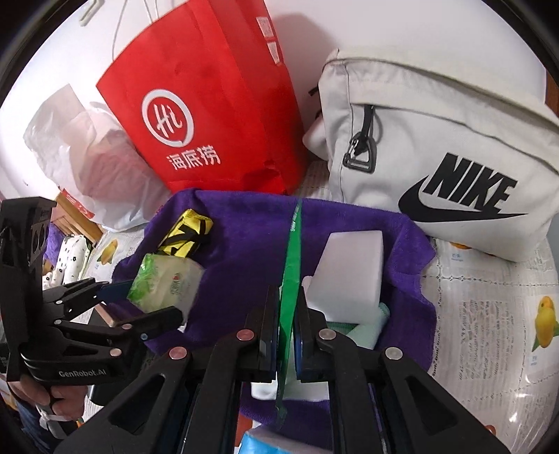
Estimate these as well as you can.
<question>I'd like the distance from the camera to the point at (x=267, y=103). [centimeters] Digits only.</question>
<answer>19.1</answer>
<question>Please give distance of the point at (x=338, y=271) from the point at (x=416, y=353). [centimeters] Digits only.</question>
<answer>8.9</answer>
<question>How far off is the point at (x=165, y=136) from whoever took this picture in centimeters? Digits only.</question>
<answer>22.3</answer>
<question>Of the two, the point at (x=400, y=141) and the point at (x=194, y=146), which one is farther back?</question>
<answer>point at (x=194, y=146)</answer>
